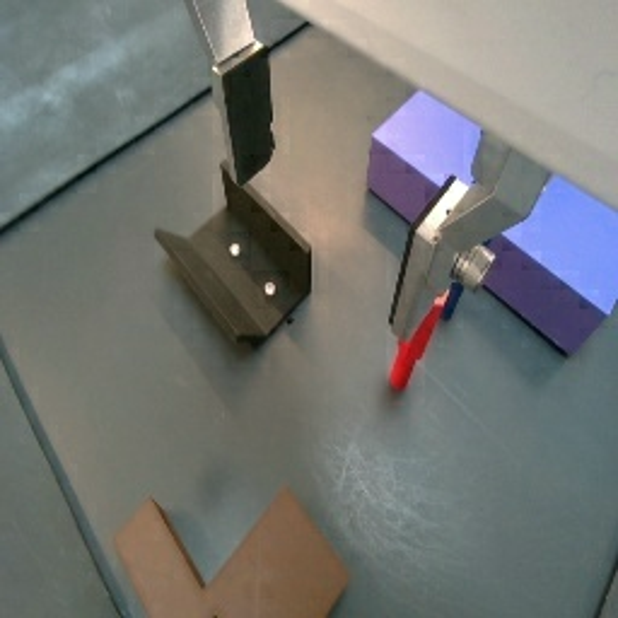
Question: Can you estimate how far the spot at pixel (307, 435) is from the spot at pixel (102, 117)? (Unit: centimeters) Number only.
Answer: 35.9

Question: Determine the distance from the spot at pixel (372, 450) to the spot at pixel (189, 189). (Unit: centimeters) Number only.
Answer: 28.5

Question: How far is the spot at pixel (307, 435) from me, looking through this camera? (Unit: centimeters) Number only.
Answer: 30.1

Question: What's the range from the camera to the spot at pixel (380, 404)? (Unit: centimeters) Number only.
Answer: 31.2

